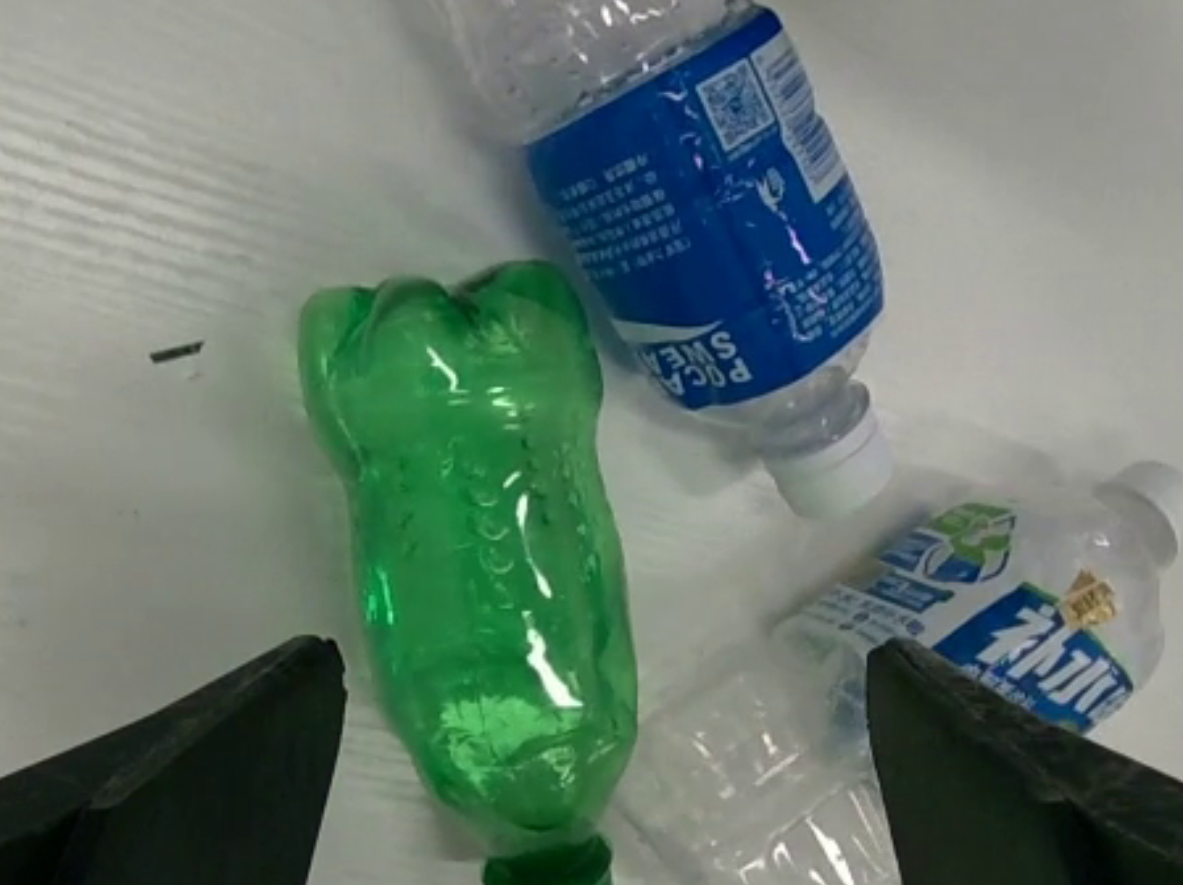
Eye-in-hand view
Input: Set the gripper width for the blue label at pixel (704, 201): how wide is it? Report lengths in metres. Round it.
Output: 0.06 metres wide.
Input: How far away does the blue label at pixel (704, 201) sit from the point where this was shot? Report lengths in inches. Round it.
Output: I'd estimate 8 inches.
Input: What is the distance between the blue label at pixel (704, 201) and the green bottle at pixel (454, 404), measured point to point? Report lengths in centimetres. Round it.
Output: Straight line: 6 centimetres.
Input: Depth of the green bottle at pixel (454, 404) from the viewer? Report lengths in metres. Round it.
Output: Approximately 0.20 metres.
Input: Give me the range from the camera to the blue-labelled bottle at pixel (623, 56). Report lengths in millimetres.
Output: 200 millimetres from the camera.
